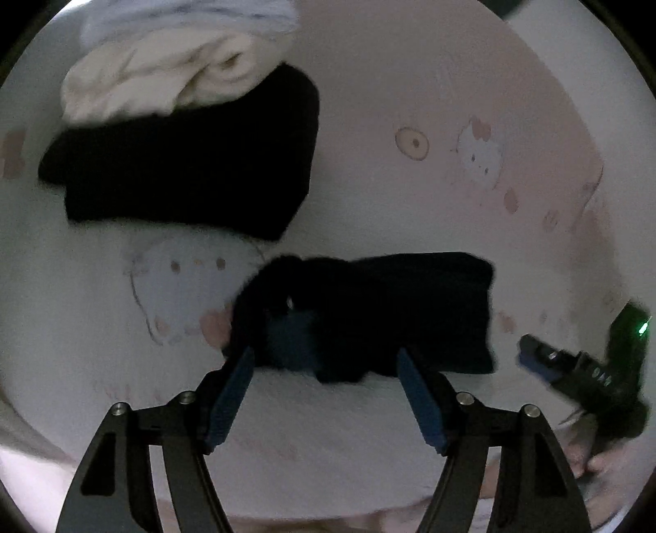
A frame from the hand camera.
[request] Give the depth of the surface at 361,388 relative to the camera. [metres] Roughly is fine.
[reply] 0.19 metres
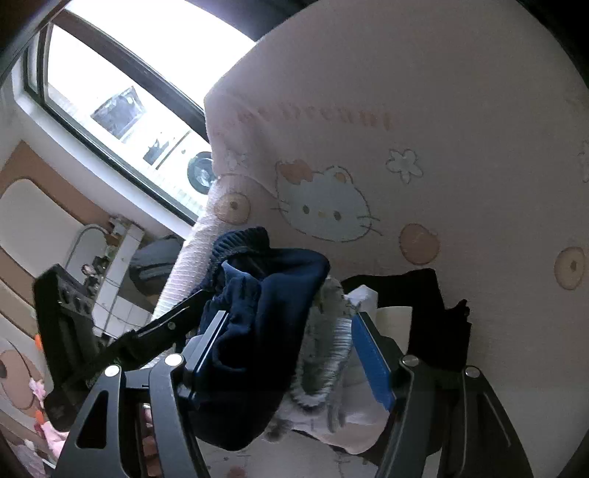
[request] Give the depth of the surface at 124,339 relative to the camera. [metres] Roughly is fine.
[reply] 0.08 metres
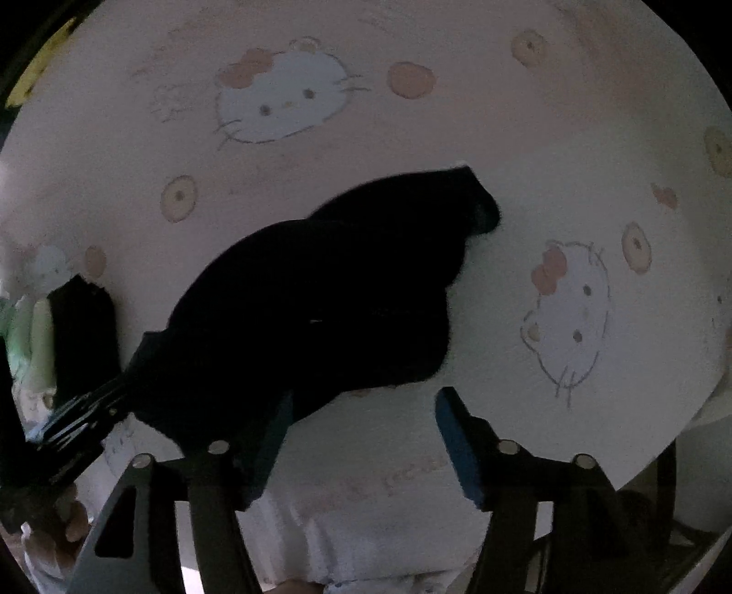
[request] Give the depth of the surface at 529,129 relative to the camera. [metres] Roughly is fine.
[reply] 0.23 metres
